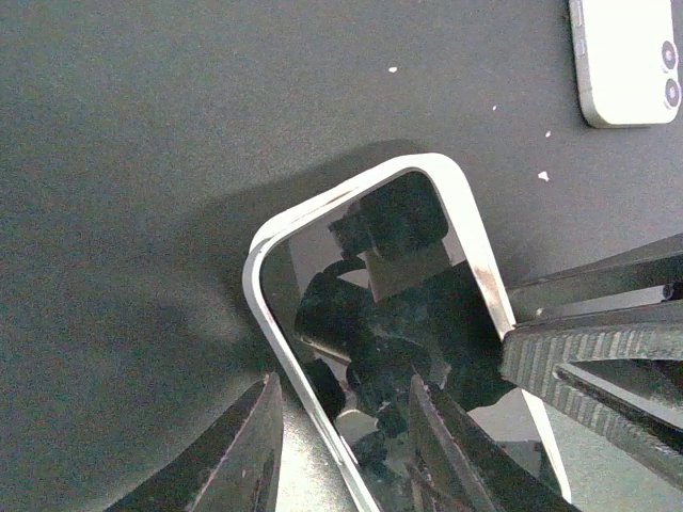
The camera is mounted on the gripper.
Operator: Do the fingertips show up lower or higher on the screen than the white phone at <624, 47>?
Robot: lower
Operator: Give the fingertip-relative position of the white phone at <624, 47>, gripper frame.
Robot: 0.124 meters right / 0.077 meters up / 0.138 meters forward
